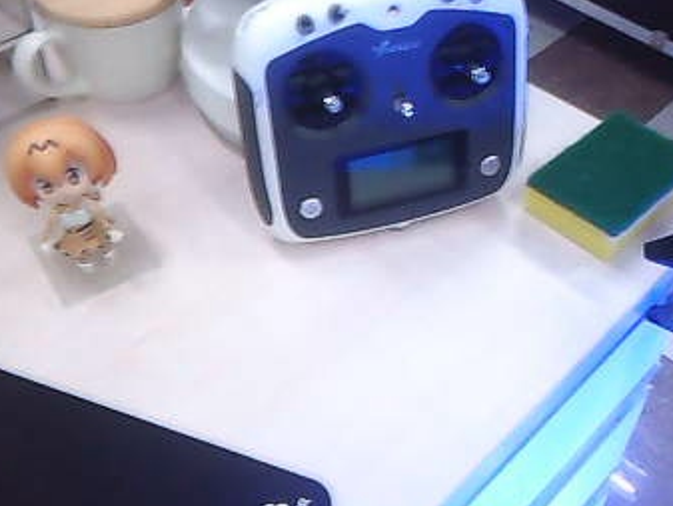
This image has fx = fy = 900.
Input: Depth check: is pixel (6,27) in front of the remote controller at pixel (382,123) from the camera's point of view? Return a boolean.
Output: False
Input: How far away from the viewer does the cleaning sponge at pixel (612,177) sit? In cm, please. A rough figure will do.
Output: Maybe 57 cm.
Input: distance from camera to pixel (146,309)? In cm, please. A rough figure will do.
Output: I'd estimate 54 cm.
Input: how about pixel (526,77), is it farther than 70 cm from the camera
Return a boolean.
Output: False
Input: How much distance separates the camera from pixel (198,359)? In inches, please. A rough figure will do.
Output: About 20 in from the camera.
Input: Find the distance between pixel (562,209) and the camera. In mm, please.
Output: Roughly 561 mm from the viewpoint.
